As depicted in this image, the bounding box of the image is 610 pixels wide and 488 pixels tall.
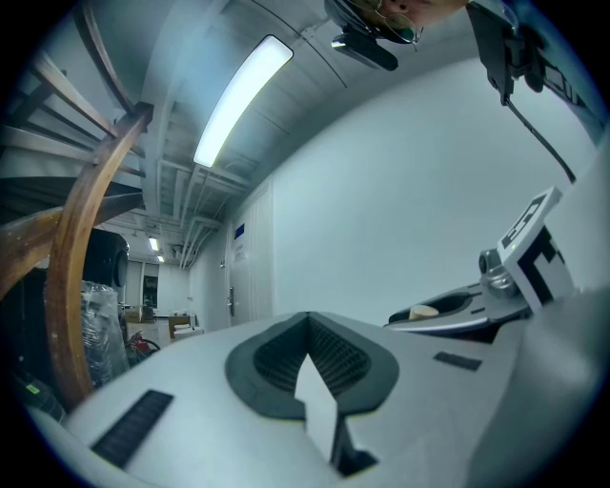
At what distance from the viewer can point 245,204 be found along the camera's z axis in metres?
1.423

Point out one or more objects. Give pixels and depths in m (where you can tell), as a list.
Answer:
- white door (253, 262): 1.118 m
- lit corridor (163, 287)

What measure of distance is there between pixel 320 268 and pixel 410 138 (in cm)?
75.5

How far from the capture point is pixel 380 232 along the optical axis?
0.548 m

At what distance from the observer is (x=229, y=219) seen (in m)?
1.703

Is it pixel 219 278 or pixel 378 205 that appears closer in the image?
pixel 378 205

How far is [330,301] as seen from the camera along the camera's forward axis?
2.072ft

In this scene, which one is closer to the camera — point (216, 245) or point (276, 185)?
point (276, 185)

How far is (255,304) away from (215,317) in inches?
46.07

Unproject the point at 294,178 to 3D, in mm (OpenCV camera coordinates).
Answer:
(-88, -460, 964)

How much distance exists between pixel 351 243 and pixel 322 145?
2.260 feet

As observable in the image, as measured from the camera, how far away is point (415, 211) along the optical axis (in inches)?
18.43

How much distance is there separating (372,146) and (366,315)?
0.796 metres

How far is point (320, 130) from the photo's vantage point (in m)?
0.881

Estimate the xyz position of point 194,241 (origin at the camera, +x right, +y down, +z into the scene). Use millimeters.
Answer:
(-2199, -38, 2421)

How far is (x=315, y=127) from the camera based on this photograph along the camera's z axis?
93.0cm

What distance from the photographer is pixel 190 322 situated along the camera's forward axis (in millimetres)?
2431

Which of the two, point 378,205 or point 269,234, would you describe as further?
point 269,234
